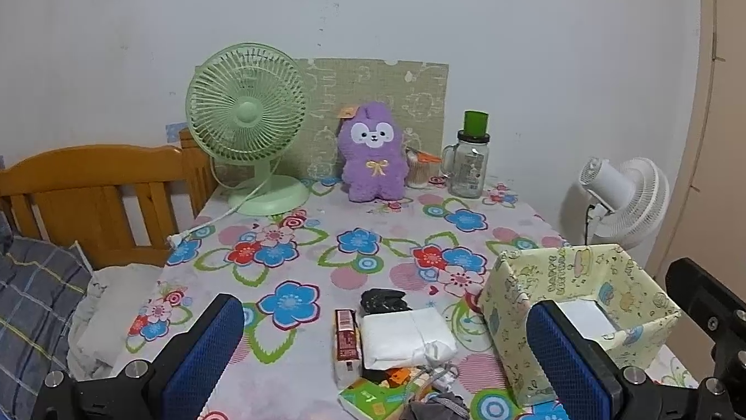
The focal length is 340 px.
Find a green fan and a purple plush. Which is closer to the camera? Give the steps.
Green fan: at (246, 122), depth ≈ 51.3 cm
Purple plush: at (372, 156), depth ≈ 69.1 cm
Compare the depths: 51.3 < 69.1
Answer: green fan
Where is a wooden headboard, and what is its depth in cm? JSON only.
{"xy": [92, 195], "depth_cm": 67.4}
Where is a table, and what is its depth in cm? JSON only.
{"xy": [324, 233], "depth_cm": 58.5}
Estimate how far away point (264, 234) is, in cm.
56.8
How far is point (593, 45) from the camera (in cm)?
77.6
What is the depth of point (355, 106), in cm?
74.1
